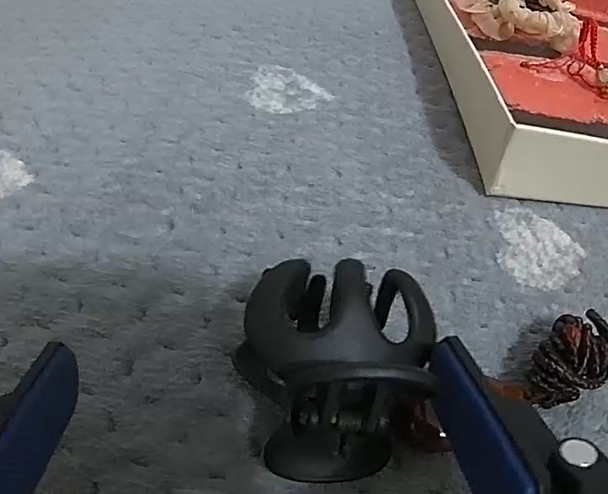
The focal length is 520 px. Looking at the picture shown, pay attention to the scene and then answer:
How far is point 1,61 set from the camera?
23.0 centimetres

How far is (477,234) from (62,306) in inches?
5.52

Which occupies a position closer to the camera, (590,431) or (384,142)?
(590,431)

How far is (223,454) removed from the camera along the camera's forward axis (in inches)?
4.74

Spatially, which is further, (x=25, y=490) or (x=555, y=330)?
(x=555, y=330)

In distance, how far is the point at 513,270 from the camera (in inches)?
6.74

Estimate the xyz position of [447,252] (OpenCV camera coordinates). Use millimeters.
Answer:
(49, 2, 173)

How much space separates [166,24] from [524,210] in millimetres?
208

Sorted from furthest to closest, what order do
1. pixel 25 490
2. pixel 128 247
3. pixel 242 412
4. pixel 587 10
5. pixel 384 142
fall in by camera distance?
1. pixel 587 10
2. pixel 384 142
3. pixel 128 247
4. pixel 242 412
5. pixel 25 490

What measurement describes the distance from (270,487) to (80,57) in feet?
0.723

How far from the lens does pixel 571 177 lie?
18.4cm

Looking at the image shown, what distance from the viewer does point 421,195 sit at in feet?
0.627

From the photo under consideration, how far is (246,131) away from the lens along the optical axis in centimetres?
20.6

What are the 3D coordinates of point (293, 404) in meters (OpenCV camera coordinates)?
(-0.002, 0.033, 0.106)

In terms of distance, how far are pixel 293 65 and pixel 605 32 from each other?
26.3 centimetres

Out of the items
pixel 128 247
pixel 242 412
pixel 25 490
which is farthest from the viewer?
pixel 128 247

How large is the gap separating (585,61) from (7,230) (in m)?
0.329

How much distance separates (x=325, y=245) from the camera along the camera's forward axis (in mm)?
171

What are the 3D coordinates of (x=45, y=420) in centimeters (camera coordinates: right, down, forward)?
(-4.9, 3.5, 8.9)

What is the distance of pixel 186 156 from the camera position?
193 mm

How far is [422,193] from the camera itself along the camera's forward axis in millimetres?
192

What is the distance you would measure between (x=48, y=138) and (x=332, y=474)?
0.166 m

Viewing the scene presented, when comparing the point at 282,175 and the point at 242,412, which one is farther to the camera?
the point at 282,175
